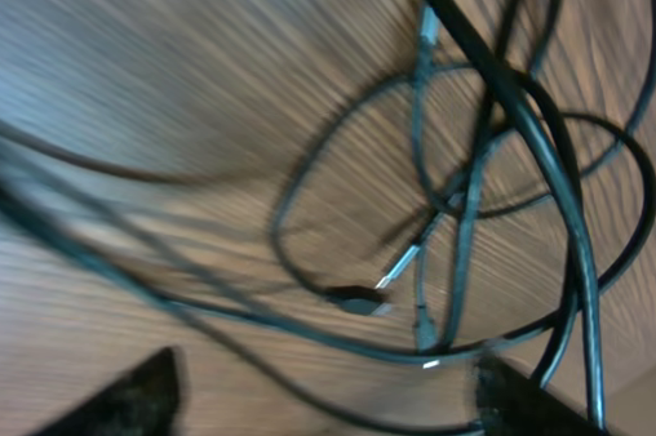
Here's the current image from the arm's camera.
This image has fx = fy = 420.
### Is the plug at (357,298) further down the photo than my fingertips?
no

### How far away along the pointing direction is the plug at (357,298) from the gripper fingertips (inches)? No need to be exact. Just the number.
5

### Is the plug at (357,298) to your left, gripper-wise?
no

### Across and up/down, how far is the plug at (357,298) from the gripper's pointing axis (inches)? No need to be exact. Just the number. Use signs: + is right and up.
(1, -3)

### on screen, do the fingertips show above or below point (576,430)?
above

